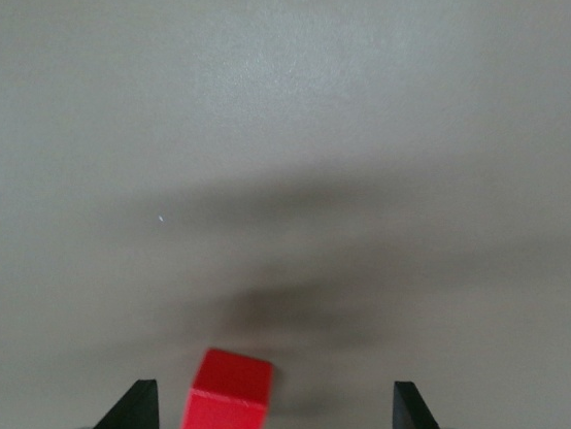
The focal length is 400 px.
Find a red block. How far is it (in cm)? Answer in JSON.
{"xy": [228, 404], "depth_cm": 23.3}
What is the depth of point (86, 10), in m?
0.217
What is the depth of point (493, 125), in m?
0.238
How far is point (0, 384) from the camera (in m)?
0.283
